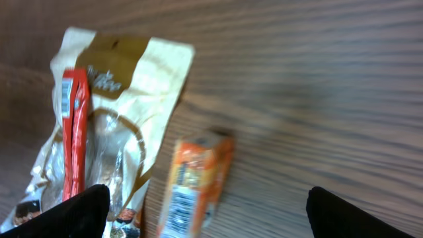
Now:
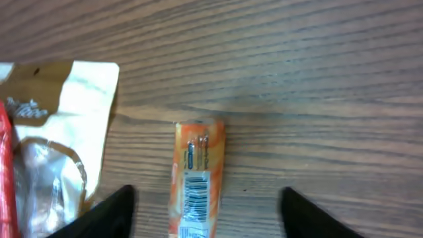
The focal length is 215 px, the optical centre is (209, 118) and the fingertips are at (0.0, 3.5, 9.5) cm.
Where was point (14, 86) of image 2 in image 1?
[94, 55]
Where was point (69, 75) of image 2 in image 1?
[144, 52]
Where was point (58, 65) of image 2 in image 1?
[135, 40]
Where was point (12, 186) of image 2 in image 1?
[83, 149]
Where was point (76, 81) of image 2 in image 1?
[150, 60]
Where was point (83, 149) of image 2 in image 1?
[147, 128]
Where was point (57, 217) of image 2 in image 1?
[116, 186]
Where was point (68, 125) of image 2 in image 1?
[137, 103]
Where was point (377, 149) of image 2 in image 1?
out of view
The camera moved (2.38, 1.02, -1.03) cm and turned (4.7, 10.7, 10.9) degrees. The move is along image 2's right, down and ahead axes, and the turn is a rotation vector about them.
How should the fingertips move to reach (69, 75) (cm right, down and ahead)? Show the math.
In image 1: (144, 52)
Lens distortion: small, but the point shifts too little to triangulate reliably
Depth by eye ≈ 18.6 cm
Right of the camera ≈ -12.3 cm
Down from the camera ≈ -3.8 cm
Offset = (right, down, depth) − fingertips = (-12.3, -3.8, 18.6) − (0.0, 3.5, 9.5) = (-12.3, -7.3, 9.1) cm
Between the fingers? no
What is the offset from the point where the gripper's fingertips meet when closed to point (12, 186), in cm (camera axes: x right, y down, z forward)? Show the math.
In image 1: (83, 149)
Lens distortion: small
Without the rotation = (83, 149) rotated by (-4.7, -10.7, -10.9) degrees = (30, 205)
Shift in y = 205 − 186 = 19 px
Pixels from centre = 205 − 118 = 87 px
Depth = (focal length × move down − pixels from centre × move ahead) ÷ shift = (215 × 1.02 − 87 × (-1.03)) ÷ 19 = (219.3 − (-89.61)) ÷ 19 = 308.91 ÷ 19 = 16.3 cm
Right of the camera ≈ -15.1 cm
Down from the camera ≈ 5.2 cm
Offset = (right, down, depth) − fingertips = (-15.1, 5.2, 16.3) − (0.0, 3.5, 9.5) = (-15.1, 1.7, 6.8) cm
Between the fingers? no
